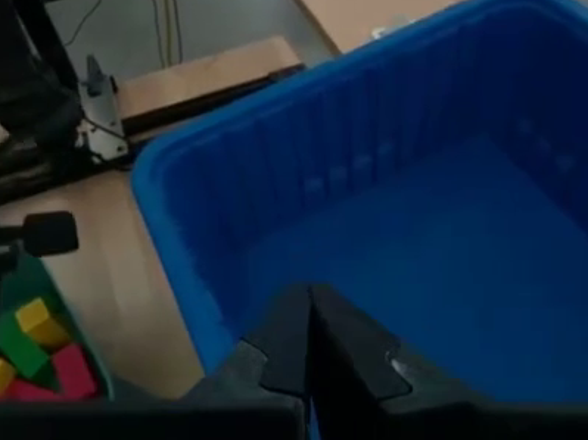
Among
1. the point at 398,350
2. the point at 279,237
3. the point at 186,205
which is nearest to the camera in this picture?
the point at 398,350

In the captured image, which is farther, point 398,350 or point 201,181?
point 201,181

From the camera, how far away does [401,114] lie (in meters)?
0.53

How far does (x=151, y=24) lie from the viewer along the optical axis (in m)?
2.13

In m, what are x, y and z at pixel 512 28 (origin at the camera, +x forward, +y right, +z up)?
(0.485, 0.215, 0.190)

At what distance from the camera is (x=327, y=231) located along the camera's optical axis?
1.877 feet

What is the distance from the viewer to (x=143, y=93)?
2.505ft

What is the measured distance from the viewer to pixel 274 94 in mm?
440

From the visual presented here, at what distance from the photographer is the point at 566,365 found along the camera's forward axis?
0.47 meters

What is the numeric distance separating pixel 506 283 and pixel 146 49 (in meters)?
1.91

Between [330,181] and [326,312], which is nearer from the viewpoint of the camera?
[326,312]

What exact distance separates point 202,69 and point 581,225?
1.945ft

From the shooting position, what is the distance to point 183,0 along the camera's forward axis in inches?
87.96

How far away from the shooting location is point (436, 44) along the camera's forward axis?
18.55 inches

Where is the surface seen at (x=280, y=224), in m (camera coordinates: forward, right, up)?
(0.571, -0.017, -0.005)

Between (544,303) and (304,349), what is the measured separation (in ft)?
1.66

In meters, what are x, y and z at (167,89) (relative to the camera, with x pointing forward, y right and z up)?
(0.767, -0.208, 0.214)

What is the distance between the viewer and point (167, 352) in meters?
0.53

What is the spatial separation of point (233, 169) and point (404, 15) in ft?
1.69

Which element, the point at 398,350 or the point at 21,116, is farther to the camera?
the point at 21,116

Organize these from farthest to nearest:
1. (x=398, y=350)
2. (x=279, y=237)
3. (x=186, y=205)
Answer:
(x=279, y=237) → (x=186, y=205) → (x=398, y=350)

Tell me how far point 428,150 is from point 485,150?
0.07 meters

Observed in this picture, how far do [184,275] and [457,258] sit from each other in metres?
0.33
